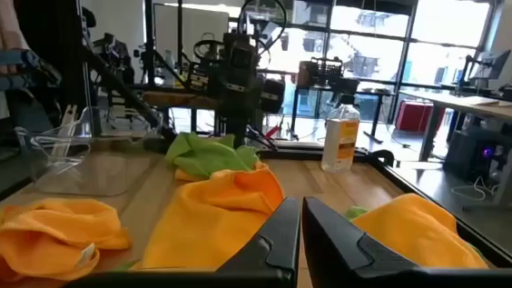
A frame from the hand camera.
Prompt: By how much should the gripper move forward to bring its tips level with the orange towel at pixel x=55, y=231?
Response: Around 18.6 centimetres forward.

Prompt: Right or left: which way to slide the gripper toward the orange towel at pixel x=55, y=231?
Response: Left, I think.

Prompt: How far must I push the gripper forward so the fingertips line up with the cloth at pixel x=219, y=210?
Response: 22.3 centimetres from the fingertips.

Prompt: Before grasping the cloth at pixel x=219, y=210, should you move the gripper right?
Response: No

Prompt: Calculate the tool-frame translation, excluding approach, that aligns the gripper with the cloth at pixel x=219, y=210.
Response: Move the gripper 8.4 centimetres left and 12.6 centimetres down.

